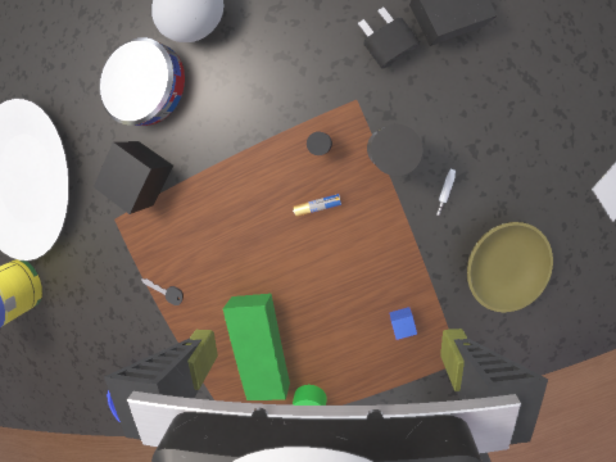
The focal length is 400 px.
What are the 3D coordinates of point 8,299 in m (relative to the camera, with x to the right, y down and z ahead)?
(-0.353, 0.079, 0.369)

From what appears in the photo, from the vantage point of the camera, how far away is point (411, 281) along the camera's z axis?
1.246 ft

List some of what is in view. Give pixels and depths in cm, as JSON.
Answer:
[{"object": "battery", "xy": [317, 204], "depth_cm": 36.3}, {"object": "charger", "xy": [389, 40], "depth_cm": 31.0}, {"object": "plug", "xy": [445, 190], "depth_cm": 34.9}, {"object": "cylinder", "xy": [395, 149], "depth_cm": 27.6}, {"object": "cap", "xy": [318, 143], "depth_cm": 33.1}, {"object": "bowl", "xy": [510, 267], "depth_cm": 36.1}]

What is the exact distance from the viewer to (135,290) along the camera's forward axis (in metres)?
0.418

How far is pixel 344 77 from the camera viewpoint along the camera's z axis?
344 millimetres

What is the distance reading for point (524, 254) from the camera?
1.170ft

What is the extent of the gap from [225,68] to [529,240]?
1.120 ft

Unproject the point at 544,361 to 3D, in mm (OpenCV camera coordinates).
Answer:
(271, 153, 384)

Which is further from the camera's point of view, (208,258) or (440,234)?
(208,258)

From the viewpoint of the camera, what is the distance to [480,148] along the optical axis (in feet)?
1.127

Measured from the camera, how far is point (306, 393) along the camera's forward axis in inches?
15.87

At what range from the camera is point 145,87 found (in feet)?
1.088

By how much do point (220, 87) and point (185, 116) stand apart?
4.5 cm

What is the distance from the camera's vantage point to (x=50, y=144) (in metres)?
0.380

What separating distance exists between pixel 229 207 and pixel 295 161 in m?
0.080

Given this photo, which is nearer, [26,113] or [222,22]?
[222,22]

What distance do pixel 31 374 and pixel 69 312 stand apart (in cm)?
16.9
